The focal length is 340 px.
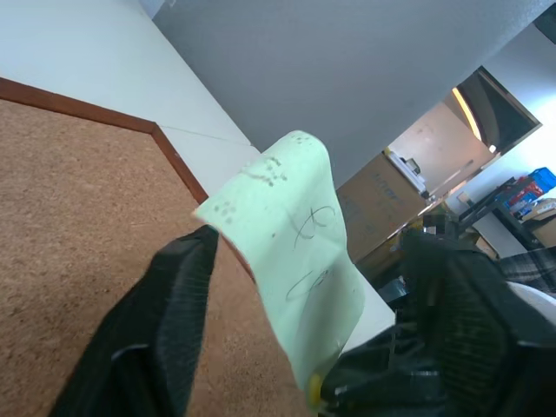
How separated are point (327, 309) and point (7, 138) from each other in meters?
0.18

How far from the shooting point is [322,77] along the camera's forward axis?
785 millimetres

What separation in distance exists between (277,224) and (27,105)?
0.640 ft

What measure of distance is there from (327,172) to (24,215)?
0.436ft

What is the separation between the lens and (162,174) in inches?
10.55

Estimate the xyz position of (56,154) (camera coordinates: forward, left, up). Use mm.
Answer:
(191, 125, 32)

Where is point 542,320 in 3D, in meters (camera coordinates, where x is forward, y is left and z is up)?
(0.067, -0.052, -0.022)

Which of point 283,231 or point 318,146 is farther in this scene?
point 318,146

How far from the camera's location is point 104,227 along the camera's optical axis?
0.595ft

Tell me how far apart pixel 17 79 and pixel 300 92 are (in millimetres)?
632

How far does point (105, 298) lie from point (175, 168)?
6.23 inches

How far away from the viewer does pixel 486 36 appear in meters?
0.85

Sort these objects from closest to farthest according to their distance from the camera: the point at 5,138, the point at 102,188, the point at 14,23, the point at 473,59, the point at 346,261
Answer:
the point at 346,261 < the point at 5,138 < the point at 102,188 < the point at 14,23 < the point at 473,59

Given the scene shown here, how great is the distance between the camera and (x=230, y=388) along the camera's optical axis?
6.77 inches

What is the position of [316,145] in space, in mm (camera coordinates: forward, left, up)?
(119, -13, 23)

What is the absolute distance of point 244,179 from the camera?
0.303 ft

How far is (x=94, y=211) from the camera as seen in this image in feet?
0.60

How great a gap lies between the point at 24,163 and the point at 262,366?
0.17 m

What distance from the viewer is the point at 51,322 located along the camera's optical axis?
12.7cm

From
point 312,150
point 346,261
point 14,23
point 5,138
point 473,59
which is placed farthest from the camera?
point 473,59

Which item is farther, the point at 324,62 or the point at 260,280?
the point at 324,62

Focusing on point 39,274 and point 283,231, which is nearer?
point 283,231

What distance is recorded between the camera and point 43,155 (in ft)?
0.60
